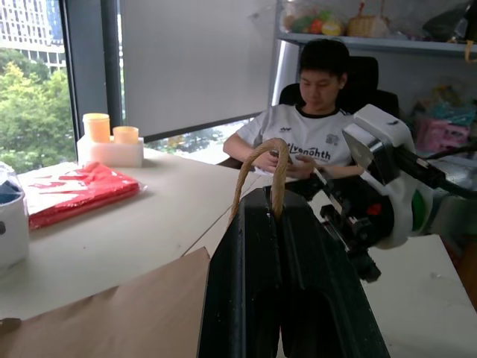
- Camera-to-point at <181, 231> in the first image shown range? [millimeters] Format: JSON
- {"value_mm": 483}
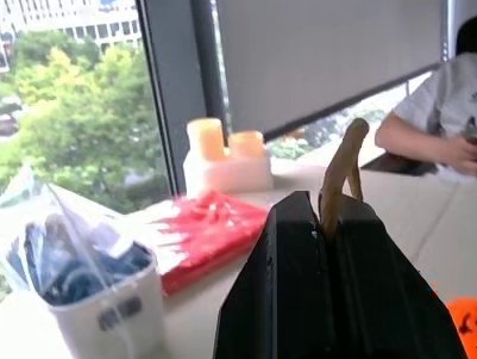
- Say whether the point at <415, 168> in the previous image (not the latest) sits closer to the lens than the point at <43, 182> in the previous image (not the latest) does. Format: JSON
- {"value": true}
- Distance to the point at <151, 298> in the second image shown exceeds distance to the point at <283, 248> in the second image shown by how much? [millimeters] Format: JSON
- {"value_mm": 329}
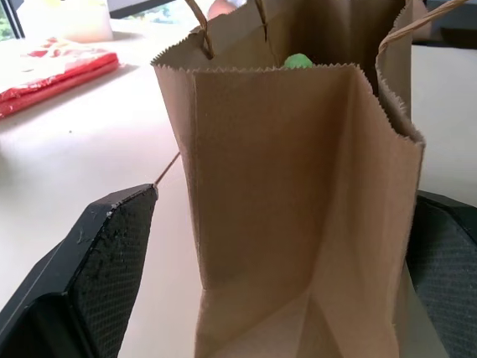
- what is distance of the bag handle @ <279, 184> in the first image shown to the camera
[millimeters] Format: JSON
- {"value_mm": 79}
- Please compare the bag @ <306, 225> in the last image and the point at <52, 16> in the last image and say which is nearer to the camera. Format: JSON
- {"value": "bag @ <306, 225> in the last image"}
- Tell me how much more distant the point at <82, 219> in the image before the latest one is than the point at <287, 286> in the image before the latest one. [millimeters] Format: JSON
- {"value_mm": 370}
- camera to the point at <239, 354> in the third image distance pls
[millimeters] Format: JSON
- {"value_mm": 153}
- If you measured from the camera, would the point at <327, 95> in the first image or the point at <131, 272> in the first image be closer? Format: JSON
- {"value": "point at <131, 272> in the first image"}
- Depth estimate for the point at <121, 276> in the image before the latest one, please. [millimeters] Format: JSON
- {"value_mm": 393}
